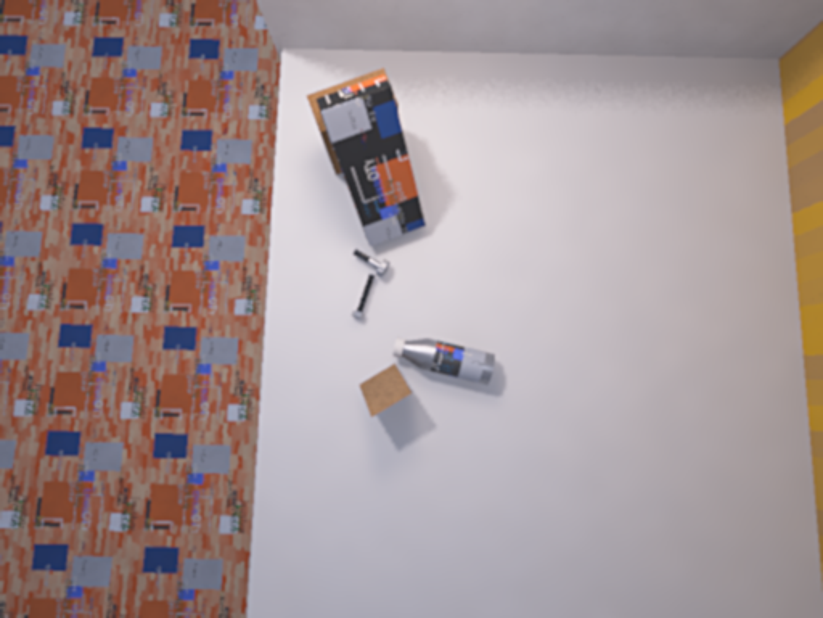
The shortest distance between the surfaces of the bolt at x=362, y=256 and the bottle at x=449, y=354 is 0.100 m.
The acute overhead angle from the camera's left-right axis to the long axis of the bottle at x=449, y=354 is 13°.
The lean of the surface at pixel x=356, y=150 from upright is 35°.
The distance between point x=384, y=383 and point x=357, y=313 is 0.120 m.
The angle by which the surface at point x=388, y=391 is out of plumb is 31°.
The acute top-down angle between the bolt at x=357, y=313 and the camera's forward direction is 18°.
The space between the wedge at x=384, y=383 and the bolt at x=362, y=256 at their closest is 0.137 m.
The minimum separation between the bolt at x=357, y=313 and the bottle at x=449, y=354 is 0.062 m.
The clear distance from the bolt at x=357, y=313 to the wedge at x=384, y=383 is 0.084 m.
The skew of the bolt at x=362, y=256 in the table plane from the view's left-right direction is 31°.
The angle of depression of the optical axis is 82°.
